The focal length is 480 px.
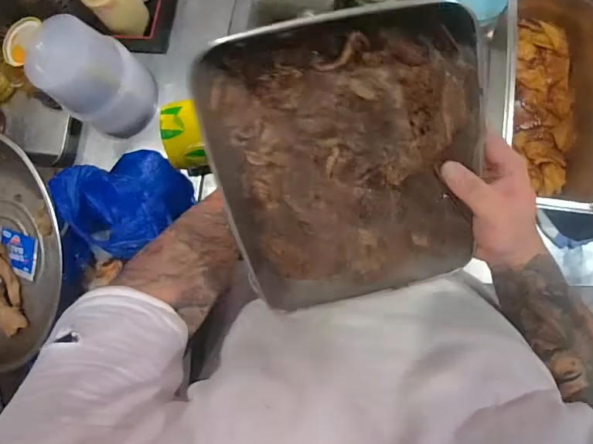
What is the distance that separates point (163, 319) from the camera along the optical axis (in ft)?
1.243

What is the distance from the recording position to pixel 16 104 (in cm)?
70.0

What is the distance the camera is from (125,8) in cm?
56.5

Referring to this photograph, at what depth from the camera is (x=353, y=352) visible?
0.319 meters

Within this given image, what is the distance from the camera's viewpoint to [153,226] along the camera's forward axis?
21.96 inches

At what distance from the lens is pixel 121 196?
54.5 cm

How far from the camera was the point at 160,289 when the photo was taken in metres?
0.407

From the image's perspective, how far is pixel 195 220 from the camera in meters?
0.467

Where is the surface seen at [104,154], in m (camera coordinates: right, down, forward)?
(-0.299, -0.094, 0.687)

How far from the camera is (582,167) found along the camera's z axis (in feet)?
1.955

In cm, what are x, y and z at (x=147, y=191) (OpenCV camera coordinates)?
(-18.1, -3.2, 55.8)

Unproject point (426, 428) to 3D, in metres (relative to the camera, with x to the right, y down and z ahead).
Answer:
(0.077, 0.134, 0.273)
